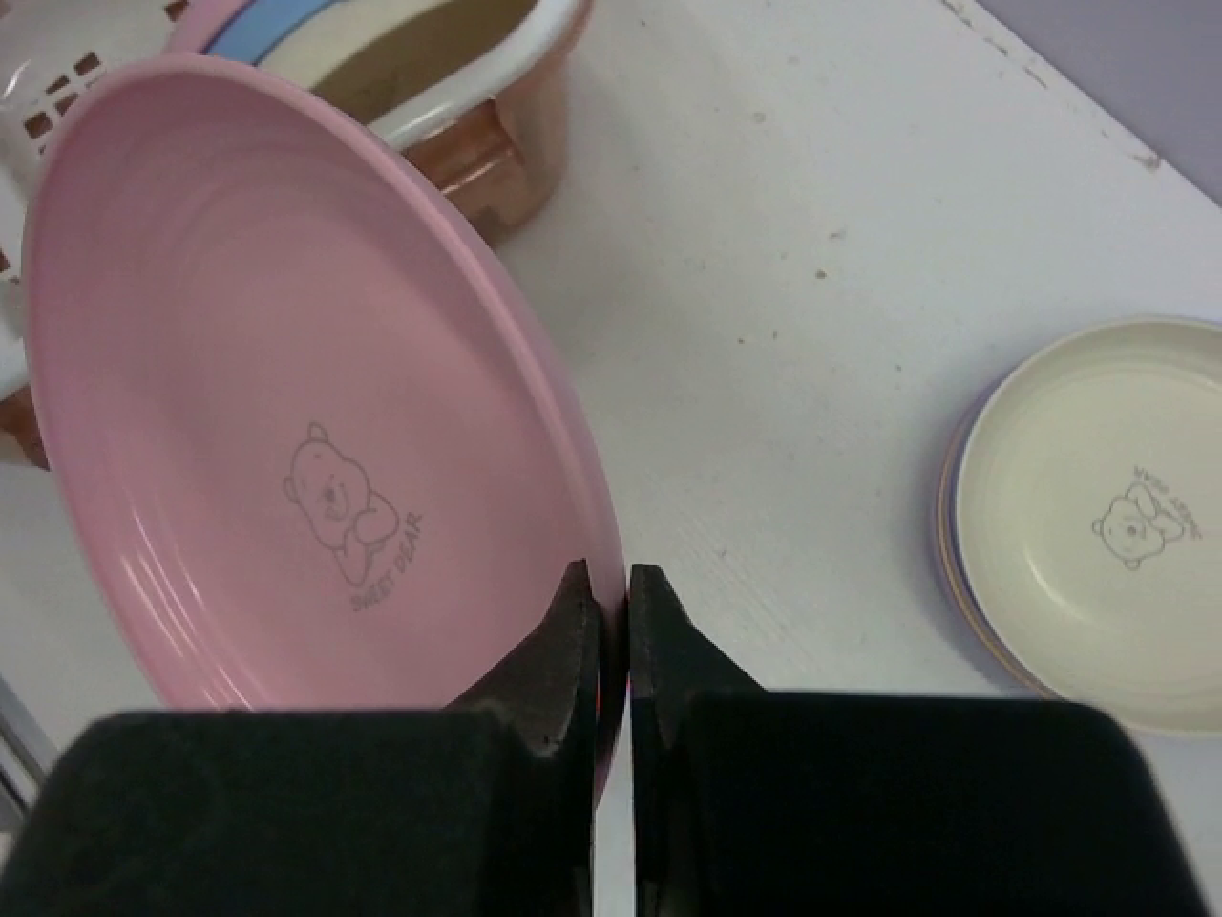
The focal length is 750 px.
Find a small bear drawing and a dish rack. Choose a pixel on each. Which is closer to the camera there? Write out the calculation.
Small bear drawing: pixel (354, 520), depth ≈ 18.8 cm
Dish rack: pixel (58, 42), depth ≈ 45.6 cm
Comparison: 18.8 < 45.6
Closer: small bear drawing
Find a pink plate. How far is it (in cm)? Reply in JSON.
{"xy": [319, 447], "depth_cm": 18.6}
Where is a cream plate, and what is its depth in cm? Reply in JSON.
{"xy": [1089, 495], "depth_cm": 36.5}
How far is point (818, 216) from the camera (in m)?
0.445
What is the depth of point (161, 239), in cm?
17.9
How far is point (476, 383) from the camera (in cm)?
15.4
